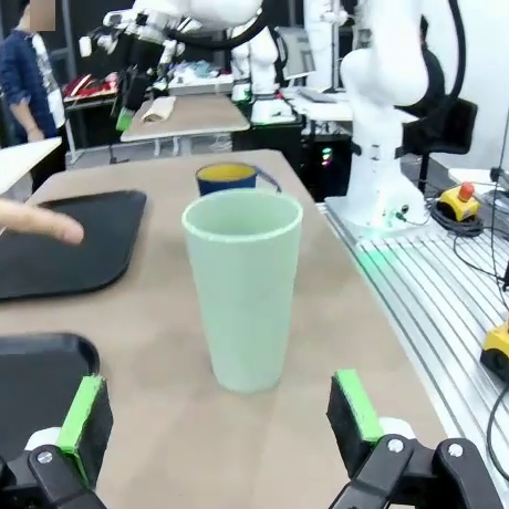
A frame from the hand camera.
object width the pale mint-green tumbler near 262,253: 0.073 m
the pale mint-green tumbler near 262,253 length: 0.176 m
depth to the pale mint-green tumbler near 262,253: 0.261 m
